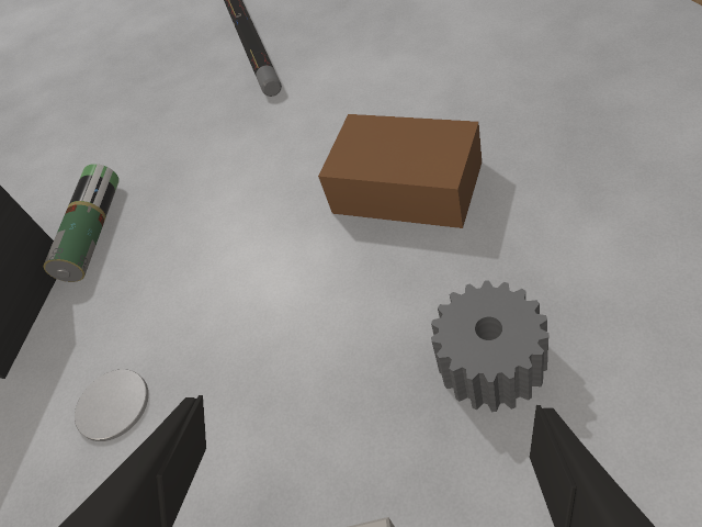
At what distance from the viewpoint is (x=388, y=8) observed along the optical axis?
313mm

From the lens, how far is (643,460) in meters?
0.159

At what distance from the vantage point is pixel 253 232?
240 mm

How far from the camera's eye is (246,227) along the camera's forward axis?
0.242 metres

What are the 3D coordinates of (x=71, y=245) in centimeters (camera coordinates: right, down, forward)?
(-10.3, -0.7, 23.8)

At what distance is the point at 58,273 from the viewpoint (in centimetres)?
23.8

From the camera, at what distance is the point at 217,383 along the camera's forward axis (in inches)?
7.99

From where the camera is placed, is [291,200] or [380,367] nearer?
[380,367]

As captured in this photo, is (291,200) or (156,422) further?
(291,200)

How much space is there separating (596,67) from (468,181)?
8.7 centimetres

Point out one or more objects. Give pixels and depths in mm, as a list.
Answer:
- pencil (253,48): 301 mm
- battery (81,224): 245 mm
- block (404,169): 214 mm
- coin (111,405): 205 mm
- gear (497,359): 164 mm

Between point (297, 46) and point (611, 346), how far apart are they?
21.1 cm

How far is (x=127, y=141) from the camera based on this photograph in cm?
29.3

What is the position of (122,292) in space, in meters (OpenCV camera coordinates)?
(-0.084, 0.011, 0.236)

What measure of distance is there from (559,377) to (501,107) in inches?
4.76

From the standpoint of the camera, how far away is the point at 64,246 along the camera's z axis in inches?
9.35

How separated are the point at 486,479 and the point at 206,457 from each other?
82 millimetres
